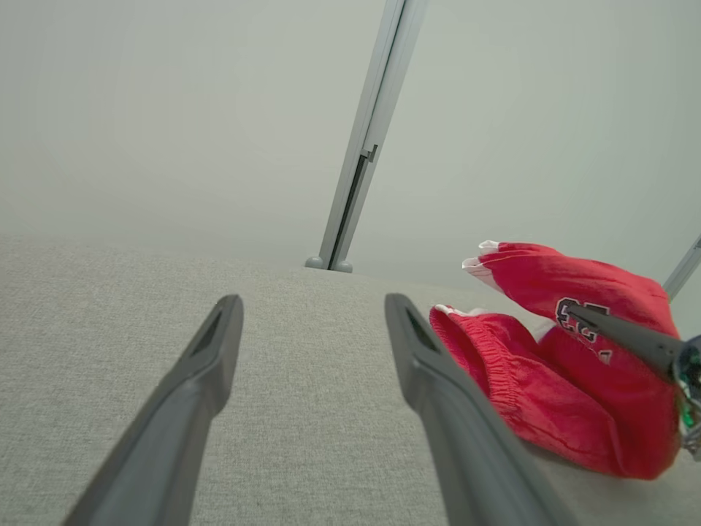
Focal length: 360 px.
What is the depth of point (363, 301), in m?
0.414
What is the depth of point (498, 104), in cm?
70.2
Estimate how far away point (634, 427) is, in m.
0.233
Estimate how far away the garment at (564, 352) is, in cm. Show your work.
Actual size: about 14.2 cm
Edges: (532, 442), (598, 262)
Size in pixels = sqrt((598 - 532)^2 + (442 - 262)^2) = 192 px
Distance = focal length * actual size / size in pixels = 360 * 14.2 / 192 = 26.6 cm
